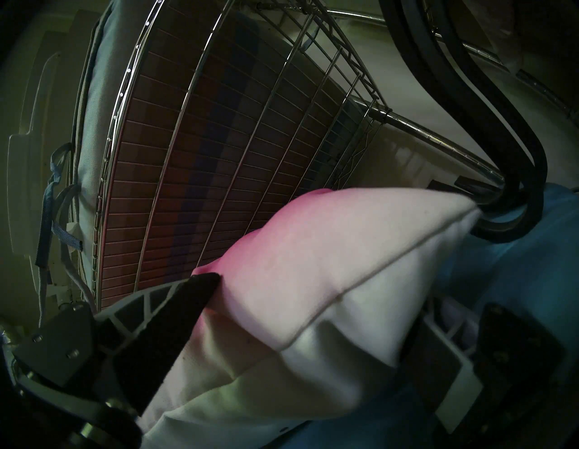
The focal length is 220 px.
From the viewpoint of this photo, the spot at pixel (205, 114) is 9 in away.
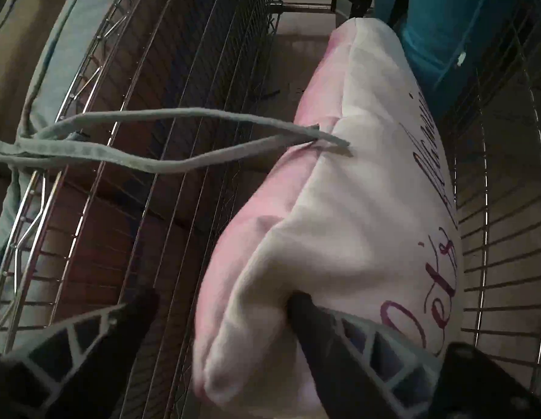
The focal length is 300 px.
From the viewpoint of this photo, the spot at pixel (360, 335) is 4 in away.
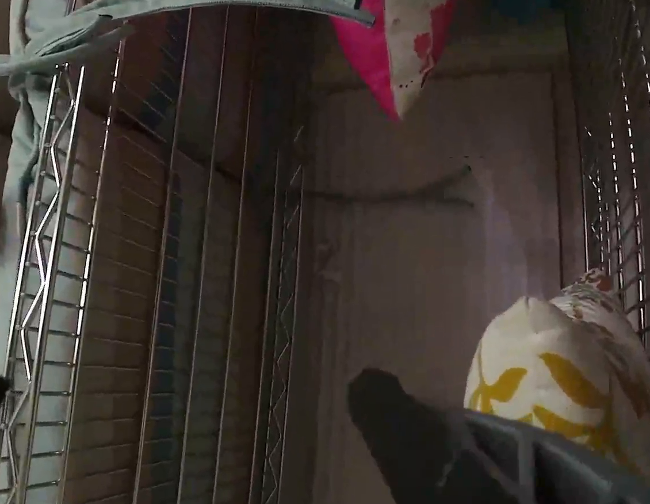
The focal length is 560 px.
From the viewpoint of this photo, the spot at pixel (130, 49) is 17 in away.
